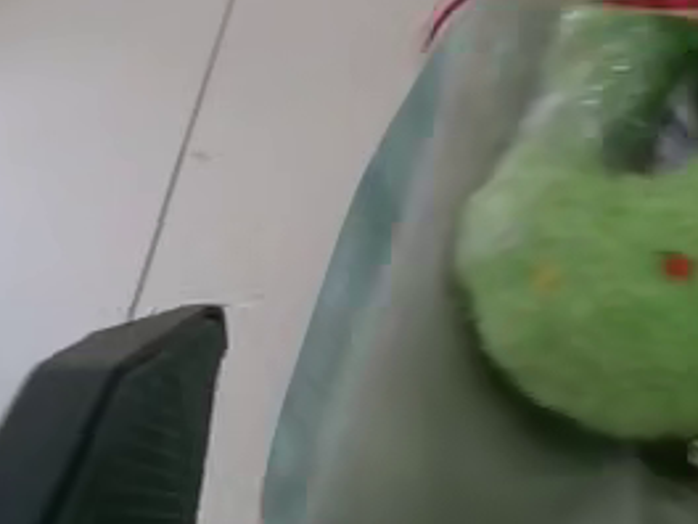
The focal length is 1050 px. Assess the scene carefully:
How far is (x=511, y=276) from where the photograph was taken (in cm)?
9.7

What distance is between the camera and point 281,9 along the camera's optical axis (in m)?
0.471

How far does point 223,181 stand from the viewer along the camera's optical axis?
0.408m

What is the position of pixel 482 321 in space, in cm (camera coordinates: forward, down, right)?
(10.1, 0.6, 1.3)

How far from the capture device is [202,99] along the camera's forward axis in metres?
0.452

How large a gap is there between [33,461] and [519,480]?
1.86 inches

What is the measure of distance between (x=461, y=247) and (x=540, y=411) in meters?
0.018

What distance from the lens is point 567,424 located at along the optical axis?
0.100 metres

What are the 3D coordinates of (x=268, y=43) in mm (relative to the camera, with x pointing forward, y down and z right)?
(458, -95, -34)

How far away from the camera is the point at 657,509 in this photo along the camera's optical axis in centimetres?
9.8

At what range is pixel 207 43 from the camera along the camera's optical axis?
477 millimetres

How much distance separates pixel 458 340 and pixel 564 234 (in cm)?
1.7

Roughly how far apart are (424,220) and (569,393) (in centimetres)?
2.6

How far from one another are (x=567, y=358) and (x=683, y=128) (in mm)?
25

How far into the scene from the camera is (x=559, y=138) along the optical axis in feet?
0.327

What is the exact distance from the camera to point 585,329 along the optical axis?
0.091 m

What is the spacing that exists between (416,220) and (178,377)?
3.3 cm

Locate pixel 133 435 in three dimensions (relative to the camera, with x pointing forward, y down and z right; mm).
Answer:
(78, 13, -16)
